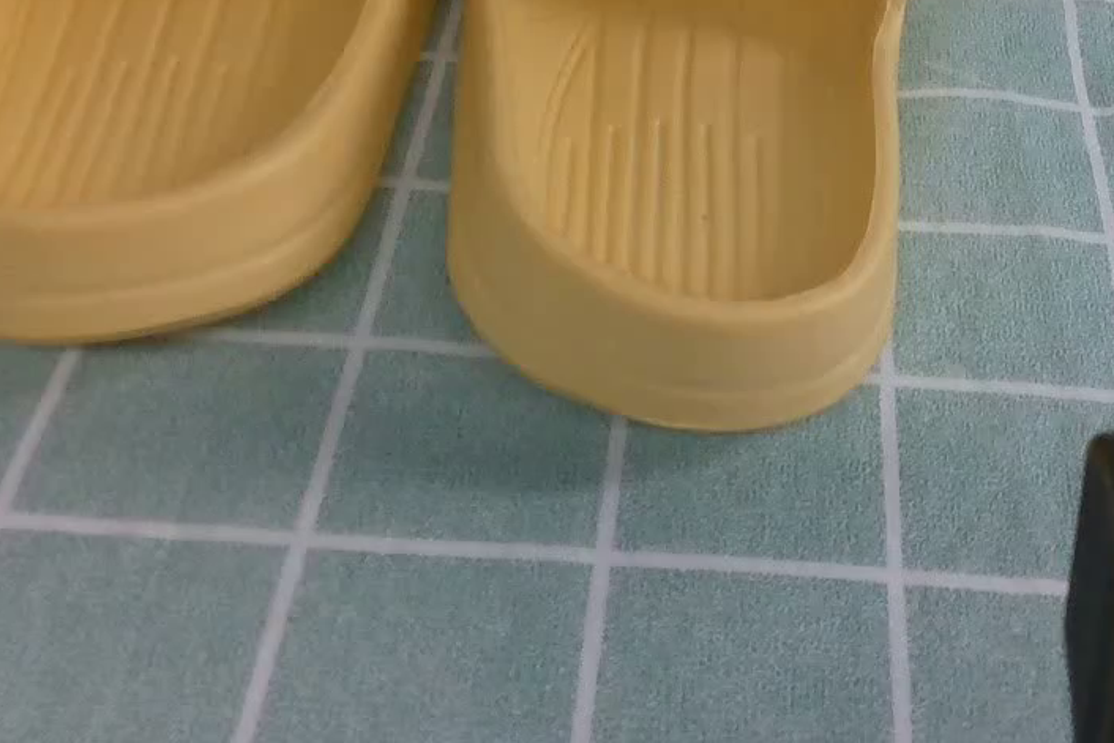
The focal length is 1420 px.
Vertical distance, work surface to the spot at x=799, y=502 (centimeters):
0.0
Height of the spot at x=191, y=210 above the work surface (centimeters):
2.9
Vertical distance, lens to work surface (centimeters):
20.7
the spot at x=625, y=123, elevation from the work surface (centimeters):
1.6
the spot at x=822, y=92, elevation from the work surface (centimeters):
1.9
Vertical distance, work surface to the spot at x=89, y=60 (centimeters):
1.6
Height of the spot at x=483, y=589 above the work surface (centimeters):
0.0
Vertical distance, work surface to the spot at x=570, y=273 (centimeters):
3.4
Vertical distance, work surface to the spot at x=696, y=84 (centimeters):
1.6
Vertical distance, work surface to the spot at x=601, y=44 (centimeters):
1.7
